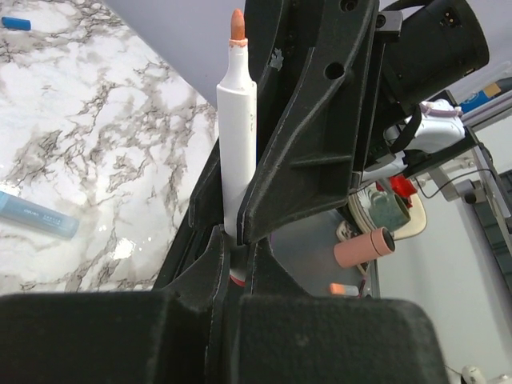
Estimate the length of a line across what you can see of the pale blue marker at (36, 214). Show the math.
Actual size ≈ 2.4 cm
Opposite edges: (33, 227), (40, 205)
Apparent size = sqrt((40 - 33)^2 + (227 - 205)^2) = 23 px
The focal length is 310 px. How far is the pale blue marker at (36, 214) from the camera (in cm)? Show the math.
Depth = focal length * actual size / apparent size = 310 * 2.4 / 23 = 32.3 cm
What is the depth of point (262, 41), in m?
0.15
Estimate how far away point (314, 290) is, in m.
0.67
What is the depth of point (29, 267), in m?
0.32
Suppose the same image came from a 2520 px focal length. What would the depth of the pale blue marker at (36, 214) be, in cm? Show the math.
Depth = focal length * actual size / apparent size = 2520 * 2.4 / 23 = 263.0 cm
